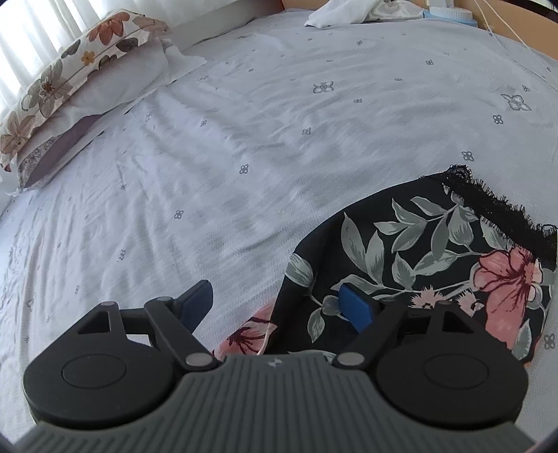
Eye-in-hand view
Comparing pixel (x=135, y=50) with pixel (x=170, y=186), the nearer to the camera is pixel (x=170, y=186).
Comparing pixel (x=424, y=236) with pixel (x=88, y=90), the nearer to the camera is pixel (x=424, y=236).
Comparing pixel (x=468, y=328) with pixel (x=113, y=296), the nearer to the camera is pixel (x=468, y=328).
